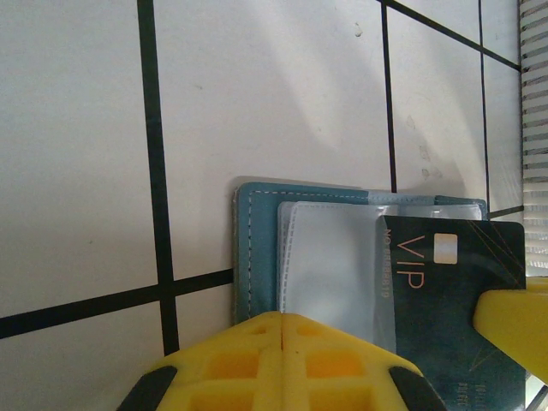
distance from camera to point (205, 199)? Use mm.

about 90 millimetres

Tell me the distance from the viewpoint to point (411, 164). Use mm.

about 152 millimetres

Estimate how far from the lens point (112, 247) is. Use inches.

about 3.0 inches

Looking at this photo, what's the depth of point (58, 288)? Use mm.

about 69 millimetres

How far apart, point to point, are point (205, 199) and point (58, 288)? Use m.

about 0.038 metres

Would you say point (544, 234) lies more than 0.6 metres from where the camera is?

nope

